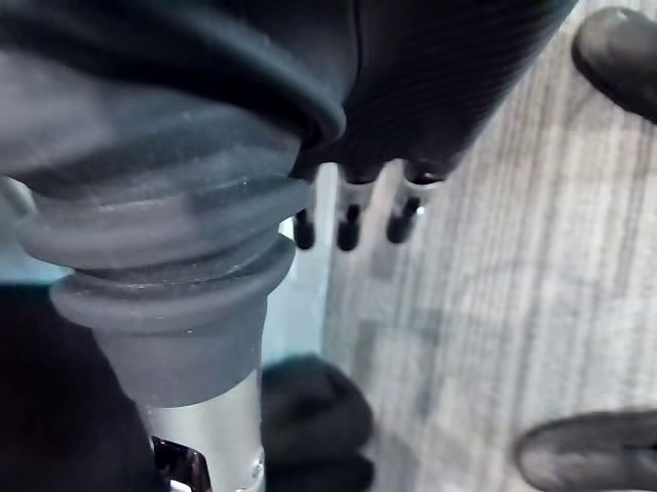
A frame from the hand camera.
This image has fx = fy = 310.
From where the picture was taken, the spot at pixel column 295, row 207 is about 66 mm away.
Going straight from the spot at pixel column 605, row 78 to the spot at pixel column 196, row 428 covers 498 mm.
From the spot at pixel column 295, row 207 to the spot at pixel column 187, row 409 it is 55 mm.
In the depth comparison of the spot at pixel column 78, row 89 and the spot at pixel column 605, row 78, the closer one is the spot at pixel column 78, row 89.
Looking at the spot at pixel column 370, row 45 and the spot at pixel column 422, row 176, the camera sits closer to the spot at pixel column 370, row 45.
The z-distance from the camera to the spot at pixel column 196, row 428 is 78 mm.
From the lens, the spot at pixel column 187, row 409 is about 75 mm away.
